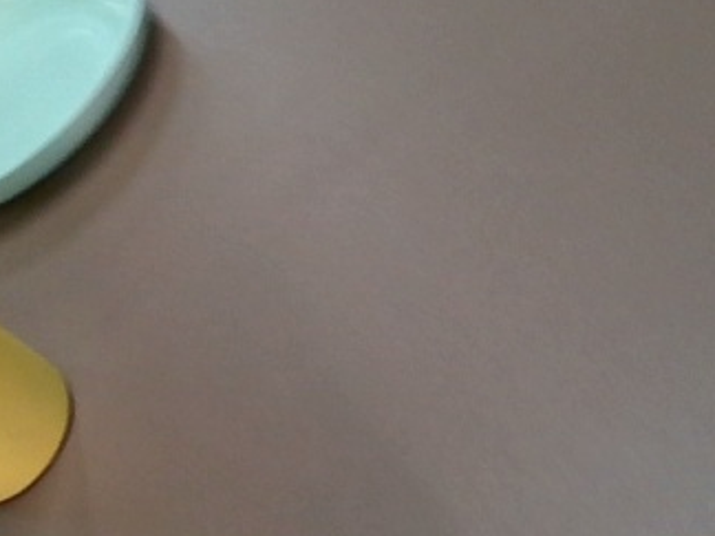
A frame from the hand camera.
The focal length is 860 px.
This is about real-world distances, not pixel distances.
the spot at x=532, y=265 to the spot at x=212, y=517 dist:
13.3 centimetres
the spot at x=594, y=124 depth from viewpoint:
30.9 centimetres
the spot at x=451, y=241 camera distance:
30.2 centimetres
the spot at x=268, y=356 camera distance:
30.3 centimetres
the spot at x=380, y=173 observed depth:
33.4 centimetres
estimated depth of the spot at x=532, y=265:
28.4 centimetres
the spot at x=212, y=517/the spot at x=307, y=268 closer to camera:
The spot at x=212, y=517
